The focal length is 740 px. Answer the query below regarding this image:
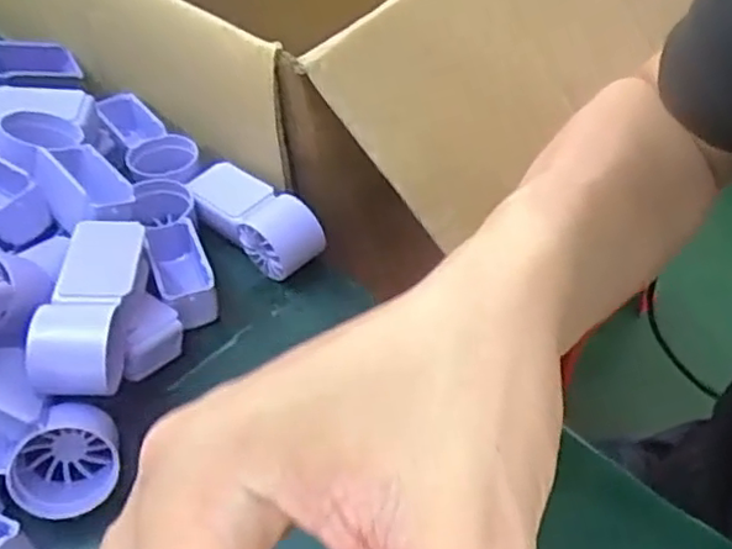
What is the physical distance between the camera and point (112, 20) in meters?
0.504

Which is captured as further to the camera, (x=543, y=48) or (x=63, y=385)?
(x=543, y=48)

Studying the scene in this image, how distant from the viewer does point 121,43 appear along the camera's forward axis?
510 millimetres

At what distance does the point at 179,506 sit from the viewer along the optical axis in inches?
5.90

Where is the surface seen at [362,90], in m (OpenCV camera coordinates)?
(-0.001, -0.098, 0.398)

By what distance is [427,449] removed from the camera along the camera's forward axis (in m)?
0.152

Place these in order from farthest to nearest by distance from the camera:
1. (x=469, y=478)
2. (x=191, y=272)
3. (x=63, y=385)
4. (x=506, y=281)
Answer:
(x=191, y=272)
(x=63, y=385)
(x=506, y=281)
(x=469, y=478)

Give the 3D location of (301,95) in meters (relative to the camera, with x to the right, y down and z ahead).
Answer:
(-0.034, -0.099, 0.420)

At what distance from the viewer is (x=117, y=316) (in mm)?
357

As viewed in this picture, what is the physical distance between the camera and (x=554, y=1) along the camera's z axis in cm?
53.0

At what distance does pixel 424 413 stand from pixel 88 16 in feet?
1.507

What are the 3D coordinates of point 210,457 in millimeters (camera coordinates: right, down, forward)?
(-29, 35, 151)

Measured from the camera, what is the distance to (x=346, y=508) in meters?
0.155

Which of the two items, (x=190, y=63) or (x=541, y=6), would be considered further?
(x=541, y=6)

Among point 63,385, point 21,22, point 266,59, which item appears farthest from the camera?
point 21,22

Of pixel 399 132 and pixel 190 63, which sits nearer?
pixel 399 132

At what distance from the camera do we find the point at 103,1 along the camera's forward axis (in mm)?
500

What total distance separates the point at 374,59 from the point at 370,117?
0.031 meters

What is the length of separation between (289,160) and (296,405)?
31.3 centimetres

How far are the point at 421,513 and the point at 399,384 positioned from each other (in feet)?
0.090

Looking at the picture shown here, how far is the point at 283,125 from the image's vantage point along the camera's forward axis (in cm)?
43.4

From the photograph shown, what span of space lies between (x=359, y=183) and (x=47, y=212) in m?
0.176
